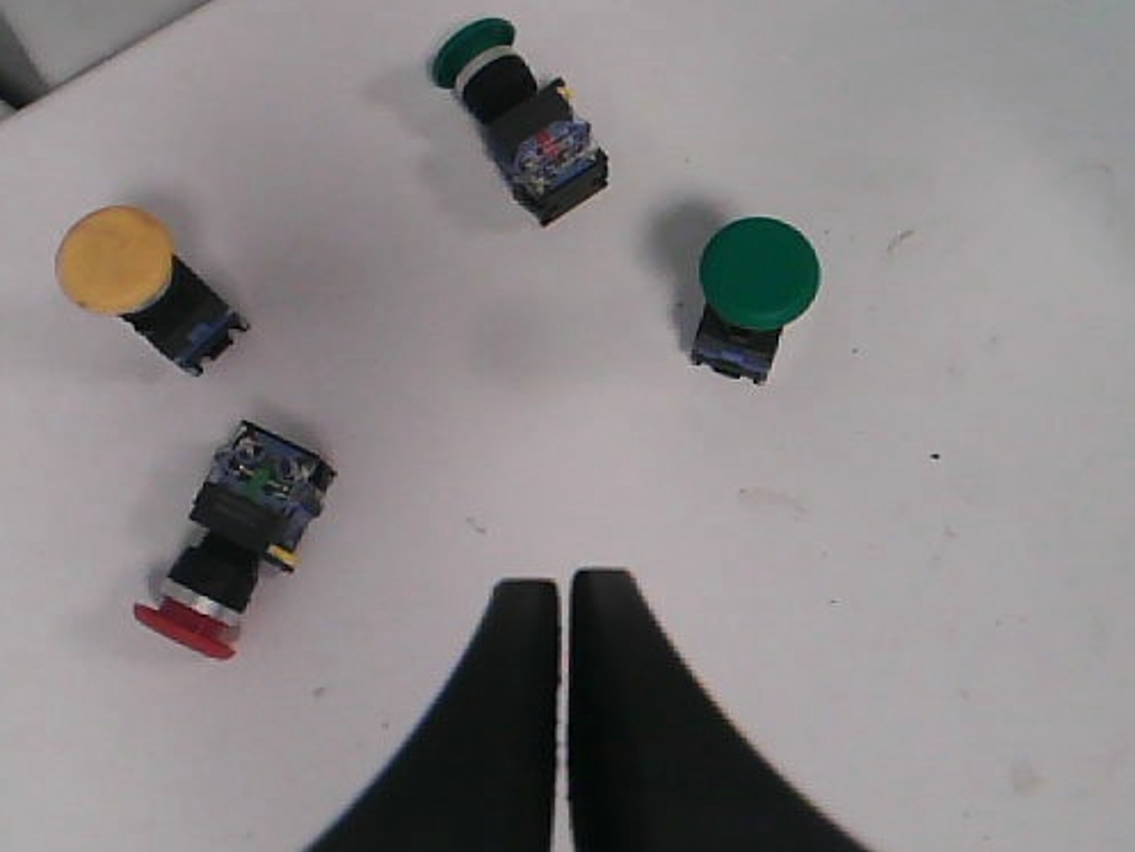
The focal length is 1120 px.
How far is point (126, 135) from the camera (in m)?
0.47
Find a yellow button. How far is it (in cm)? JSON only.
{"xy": [115, 259], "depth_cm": 37.1}
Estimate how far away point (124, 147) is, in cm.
46.9
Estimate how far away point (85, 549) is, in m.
0.42
